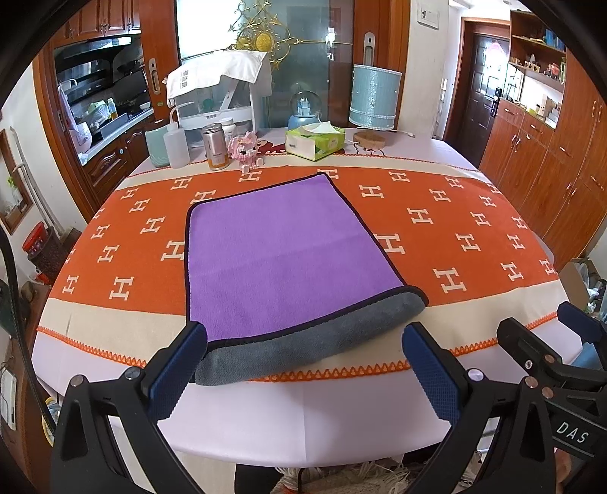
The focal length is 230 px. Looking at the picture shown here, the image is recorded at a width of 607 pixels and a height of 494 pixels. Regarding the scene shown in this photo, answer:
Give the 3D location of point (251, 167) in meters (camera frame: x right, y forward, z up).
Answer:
(-0.119, 0.516, 0.213)

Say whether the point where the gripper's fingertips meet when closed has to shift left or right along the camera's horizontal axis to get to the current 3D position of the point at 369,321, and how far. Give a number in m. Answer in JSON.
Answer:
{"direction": "right", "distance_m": 0.076}

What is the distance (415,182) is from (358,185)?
15.2cm

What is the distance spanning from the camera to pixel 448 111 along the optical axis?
7.405ft

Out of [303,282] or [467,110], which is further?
[467,110]

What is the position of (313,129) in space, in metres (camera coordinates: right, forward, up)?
(0.028, 0.525, 0.321)

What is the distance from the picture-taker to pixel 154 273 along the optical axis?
31.7 centimetres

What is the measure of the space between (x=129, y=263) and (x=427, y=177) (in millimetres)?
686

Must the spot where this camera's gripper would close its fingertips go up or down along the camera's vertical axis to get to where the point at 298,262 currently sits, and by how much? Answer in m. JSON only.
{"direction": "up", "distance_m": 0.028}

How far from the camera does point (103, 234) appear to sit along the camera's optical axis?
0.383 meters

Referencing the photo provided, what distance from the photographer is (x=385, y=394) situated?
21.1 centimetres

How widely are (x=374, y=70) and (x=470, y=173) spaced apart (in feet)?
1.393

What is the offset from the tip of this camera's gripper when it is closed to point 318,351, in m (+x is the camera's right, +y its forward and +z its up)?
(0.017, 0.099, -0.062)

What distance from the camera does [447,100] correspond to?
2156 millimetres

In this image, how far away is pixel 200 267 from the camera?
1.048 ft

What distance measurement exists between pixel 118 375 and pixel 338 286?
1.065ft

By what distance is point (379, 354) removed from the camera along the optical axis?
0.797 ft

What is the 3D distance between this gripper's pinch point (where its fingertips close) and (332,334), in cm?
12.4

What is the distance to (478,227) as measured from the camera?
0.392m

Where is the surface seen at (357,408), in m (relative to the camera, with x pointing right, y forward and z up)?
(0.058, 0.203, -0.158)

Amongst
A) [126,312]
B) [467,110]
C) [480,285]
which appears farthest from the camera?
[467,110]

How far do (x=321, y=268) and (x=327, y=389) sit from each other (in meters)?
0.160

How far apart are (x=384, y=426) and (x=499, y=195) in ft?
2.225

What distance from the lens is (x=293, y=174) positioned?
0.497 m

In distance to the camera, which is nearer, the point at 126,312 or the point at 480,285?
the point at 126,312

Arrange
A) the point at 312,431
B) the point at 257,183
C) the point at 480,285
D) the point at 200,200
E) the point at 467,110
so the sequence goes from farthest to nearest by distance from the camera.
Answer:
the point at 467,110, the point at 257,183, the point at 200,200, the point at 480,285, the point at 312,431
